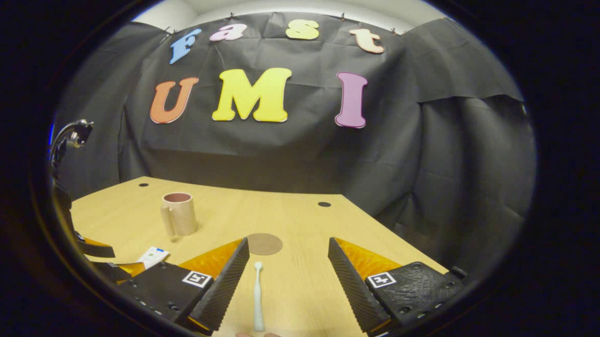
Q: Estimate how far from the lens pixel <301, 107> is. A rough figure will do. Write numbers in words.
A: twenty-seven inches
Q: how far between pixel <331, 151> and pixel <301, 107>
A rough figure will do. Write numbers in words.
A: ten inches
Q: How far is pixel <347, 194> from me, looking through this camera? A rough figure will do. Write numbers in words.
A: thirty inches
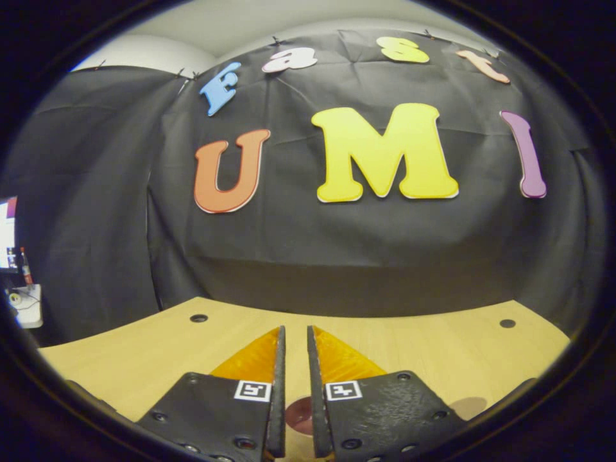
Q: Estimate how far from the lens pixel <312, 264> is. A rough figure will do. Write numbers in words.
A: twenty-one inches
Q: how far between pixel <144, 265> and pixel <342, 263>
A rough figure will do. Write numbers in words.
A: thirty inches
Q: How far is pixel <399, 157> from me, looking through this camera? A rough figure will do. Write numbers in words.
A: eighteen inches
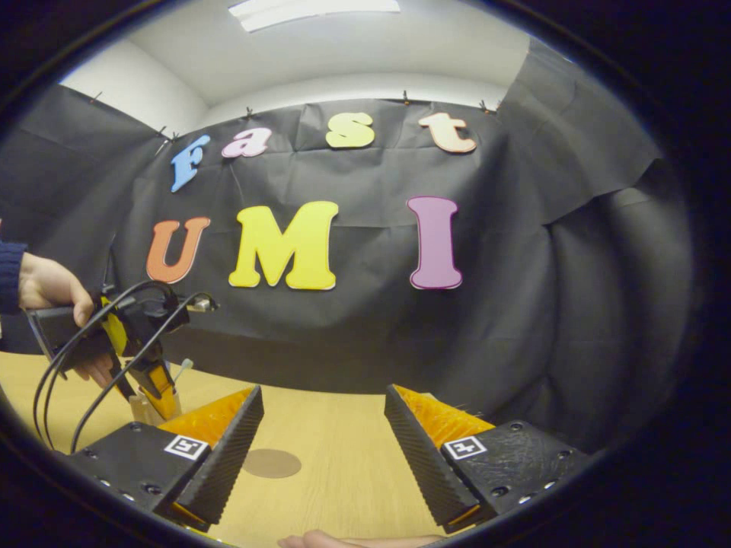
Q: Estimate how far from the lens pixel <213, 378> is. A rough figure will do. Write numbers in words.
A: twenty-four inches
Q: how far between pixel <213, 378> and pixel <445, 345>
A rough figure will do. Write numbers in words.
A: twenty-nine inches
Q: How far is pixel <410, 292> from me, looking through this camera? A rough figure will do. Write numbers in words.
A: twenty-seven inches
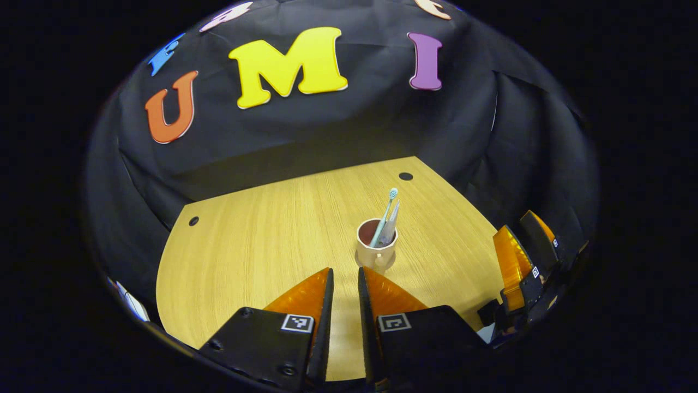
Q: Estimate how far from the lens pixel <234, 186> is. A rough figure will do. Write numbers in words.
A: twenty-two inches
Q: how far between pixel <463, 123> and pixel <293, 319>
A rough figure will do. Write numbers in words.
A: thirty-three inches
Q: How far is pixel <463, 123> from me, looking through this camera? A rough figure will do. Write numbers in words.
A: twenty-one inches
